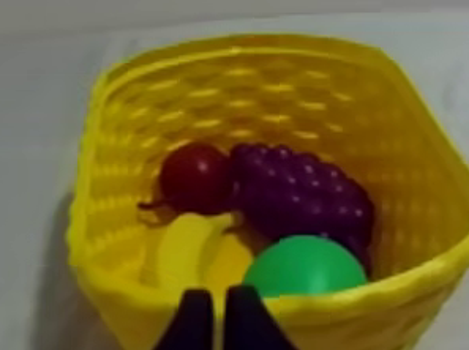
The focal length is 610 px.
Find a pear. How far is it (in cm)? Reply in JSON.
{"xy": [303, 270], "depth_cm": 29.6}
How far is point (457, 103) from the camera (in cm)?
51.2
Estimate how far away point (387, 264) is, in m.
0.35
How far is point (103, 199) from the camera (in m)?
0.33
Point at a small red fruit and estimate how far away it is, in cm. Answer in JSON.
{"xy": [195, 174], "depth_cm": 39.4}
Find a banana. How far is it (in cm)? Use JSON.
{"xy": [191, 248], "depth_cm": 36.5}
